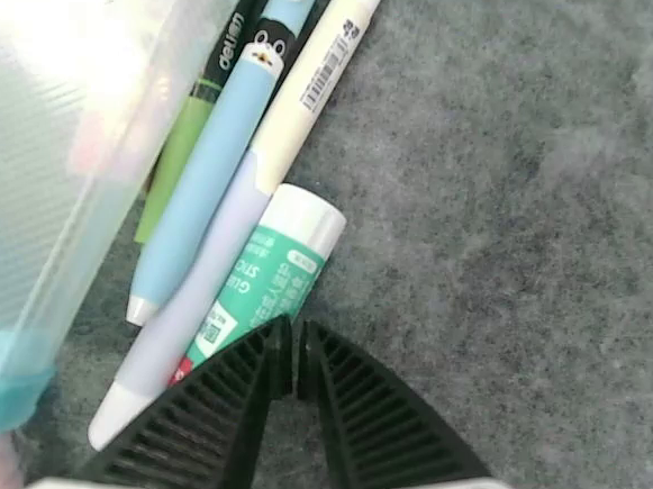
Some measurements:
Q: distance from camera to the light blue pen at x=216, y=147?
A: 5.1 in.
Q: How far is the green pen at x=173, y=160 from me, looking through this camera?
A: 5.1 in.
Q: Along the viewing direction, how far away is the surface at x=286, y=105?
A: 5.2 in.
Q: For this image, determine the depth of the surface at x=534, y=138.
A: 5.9 in.
Q: For this image, determine the depth of the cream pen at x=299, y=96.
A: 5.2 in.
Q: Depth estimate for the surface at x=221, y=88, please.
A: 5.2 in.
Q: Estimate how far from the lens the surface at x=453, y=144 is.
A: 5.8 in.
